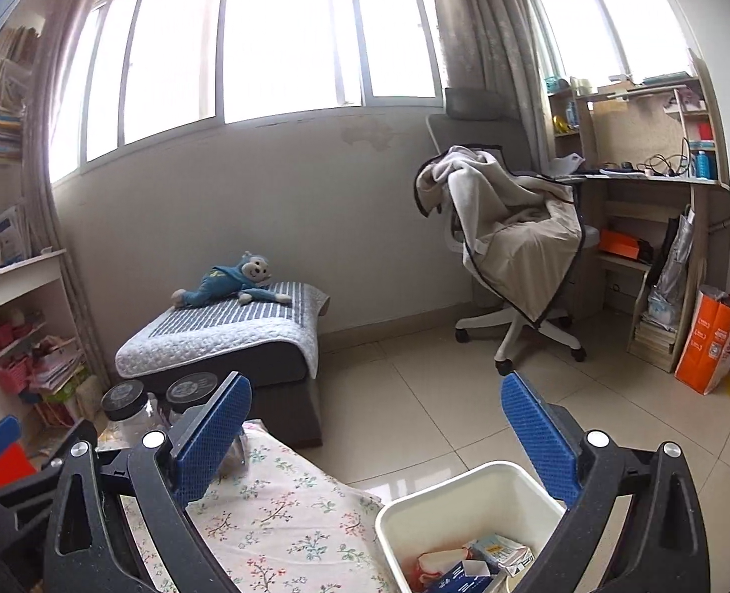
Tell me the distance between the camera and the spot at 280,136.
44.1 in
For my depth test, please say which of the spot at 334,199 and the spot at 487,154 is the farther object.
The spot at 334,199
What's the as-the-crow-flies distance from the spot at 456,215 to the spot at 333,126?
25.2 in
